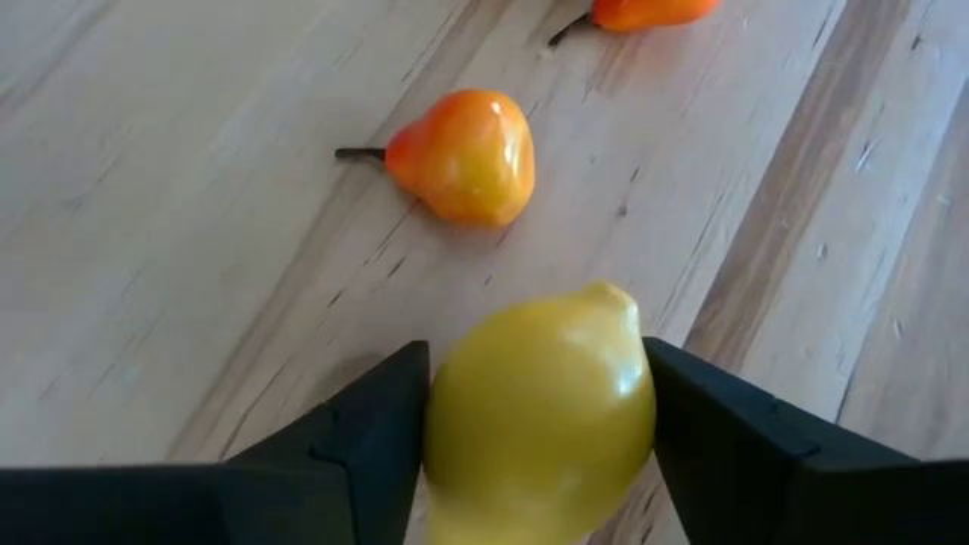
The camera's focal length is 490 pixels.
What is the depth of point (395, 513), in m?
0.078
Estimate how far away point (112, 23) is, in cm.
12.8
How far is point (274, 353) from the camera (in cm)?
11.6
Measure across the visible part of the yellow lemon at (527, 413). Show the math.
Actual size ≈ 4.1 cm
Endpoints: (427, 413), (654, 413)
Size in the image = 654 - 427 = 227 px
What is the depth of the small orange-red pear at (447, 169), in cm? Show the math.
Actual size ≈ 2.7 cm
Endpoints: (421, 118), (477, 226)
Size in the image = sqrt((477 - 421)^2 + (226 - 118)^2) = 122 px
Distance from the camera = focal length * actual size / size in the image = 490 * 2.7 / 122 = 10.8 cm
